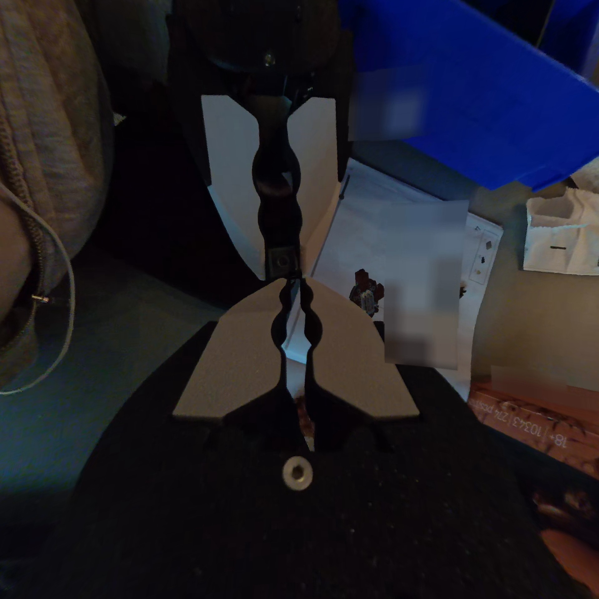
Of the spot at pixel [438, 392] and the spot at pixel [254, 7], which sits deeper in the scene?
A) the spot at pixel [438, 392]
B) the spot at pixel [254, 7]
B
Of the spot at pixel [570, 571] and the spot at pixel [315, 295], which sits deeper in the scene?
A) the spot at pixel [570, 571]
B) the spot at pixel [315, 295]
A
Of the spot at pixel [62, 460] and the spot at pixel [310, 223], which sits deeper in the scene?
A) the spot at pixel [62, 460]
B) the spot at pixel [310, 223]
A
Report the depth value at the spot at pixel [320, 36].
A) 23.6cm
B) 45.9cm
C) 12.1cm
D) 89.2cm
C
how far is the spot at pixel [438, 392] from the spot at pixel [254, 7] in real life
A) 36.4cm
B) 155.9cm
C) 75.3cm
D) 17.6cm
D
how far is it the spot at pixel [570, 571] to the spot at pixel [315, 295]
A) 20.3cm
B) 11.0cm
A
